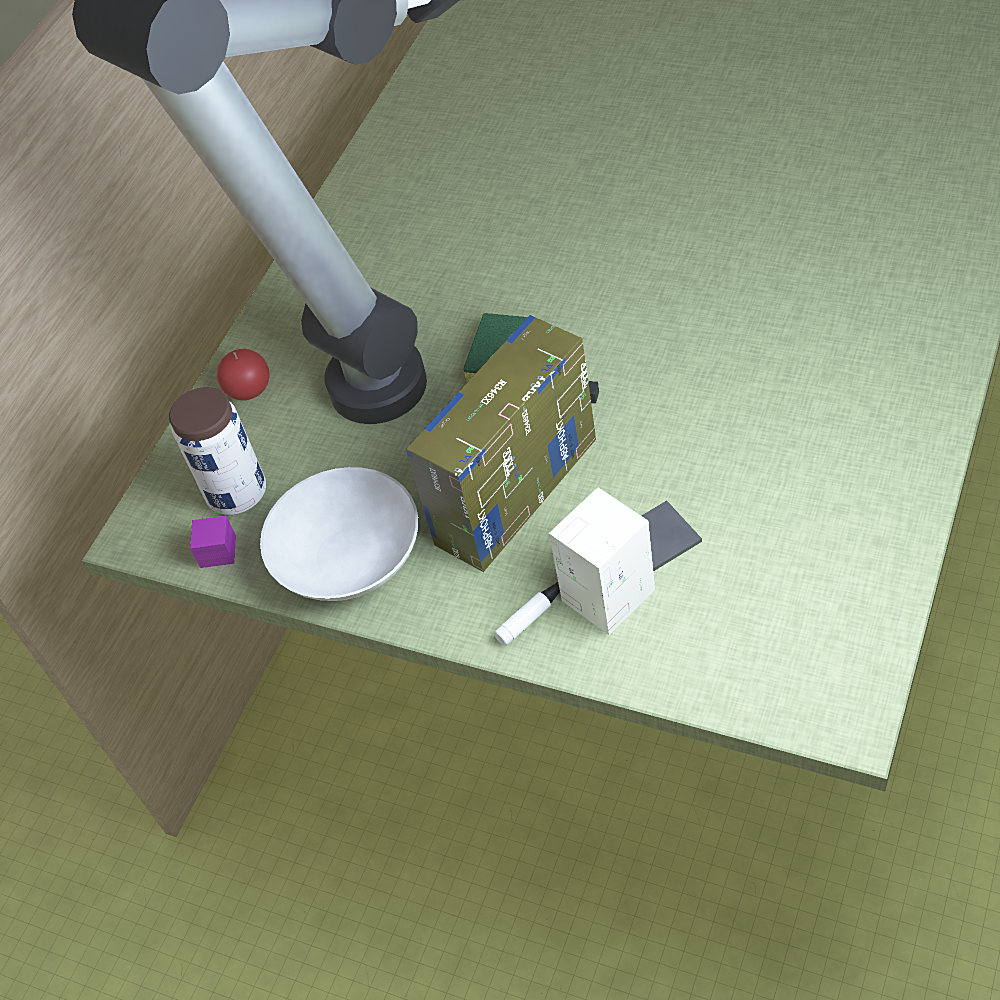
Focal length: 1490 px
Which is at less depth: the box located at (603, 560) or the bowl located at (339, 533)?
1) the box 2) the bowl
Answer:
1
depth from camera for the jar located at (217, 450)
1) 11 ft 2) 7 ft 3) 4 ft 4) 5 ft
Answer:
4
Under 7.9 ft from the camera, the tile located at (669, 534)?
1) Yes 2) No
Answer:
1
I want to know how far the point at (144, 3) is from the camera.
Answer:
4 ft
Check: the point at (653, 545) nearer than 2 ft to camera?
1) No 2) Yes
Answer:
1
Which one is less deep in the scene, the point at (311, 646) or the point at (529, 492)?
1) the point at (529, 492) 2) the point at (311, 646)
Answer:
1
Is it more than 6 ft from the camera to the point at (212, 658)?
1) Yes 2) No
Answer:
1
